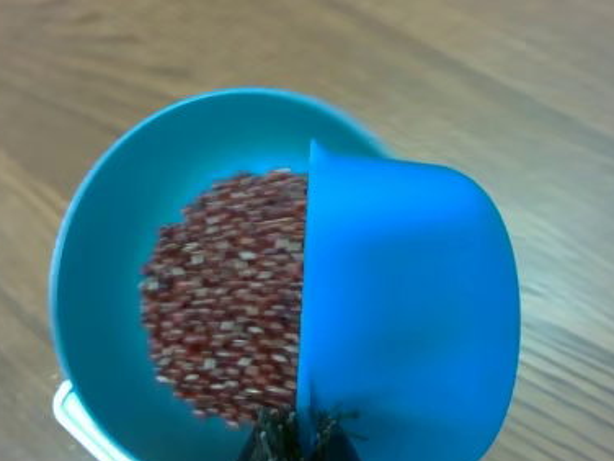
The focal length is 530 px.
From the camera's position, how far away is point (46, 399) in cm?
33.9

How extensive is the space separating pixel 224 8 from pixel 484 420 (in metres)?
0.331

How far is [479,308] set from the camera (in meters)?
0.105

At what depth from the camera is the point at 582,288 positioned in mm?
287

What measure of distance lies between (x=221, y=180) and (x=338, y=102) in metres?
0.097

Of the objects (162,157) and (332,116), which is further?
(162,157)

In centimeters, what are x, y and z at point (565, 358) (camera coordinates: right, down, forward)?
(14.1, 7.0, 28.3)

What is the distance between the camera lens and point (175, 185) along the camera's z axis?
0.277 metres

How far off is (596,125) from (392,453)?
0.268m

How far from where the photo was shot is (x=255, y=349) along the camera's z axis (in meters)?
0.259

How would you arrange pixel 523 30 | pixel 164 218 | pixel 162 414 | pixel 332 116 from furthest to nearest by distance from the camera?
pixel 523 30, pixel 164 218, pixel 162 414, pixel 332 116

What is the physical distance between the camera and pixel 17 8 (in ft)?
1.300

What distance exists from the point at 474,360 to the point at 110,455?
27.3 centimetres

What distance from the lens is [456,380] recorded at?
0.333 ft

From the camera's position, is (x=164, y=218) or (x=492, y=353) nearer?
(x=492, y=353)

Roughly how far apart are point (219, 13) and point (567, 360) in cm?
30.5

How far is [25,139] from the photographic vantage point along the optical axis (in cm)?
37.5

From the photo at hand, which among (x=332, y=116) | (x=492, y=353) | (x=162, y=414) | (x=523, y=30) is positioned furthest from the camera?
(x=523, y=30)

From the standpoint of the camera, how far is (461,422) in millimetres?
103

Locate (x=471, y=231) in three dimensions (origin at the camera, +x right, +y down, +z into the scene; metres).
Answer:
(0.035, 0.000, 0.111)

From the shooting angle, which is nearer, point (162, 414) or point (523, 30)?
point (162, 414)

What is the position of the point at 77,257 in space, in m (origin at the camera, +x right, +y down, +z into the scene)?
(-0.106, 0.013, 0.246)

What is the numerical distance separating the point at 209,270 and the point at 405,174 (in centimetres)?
16.9
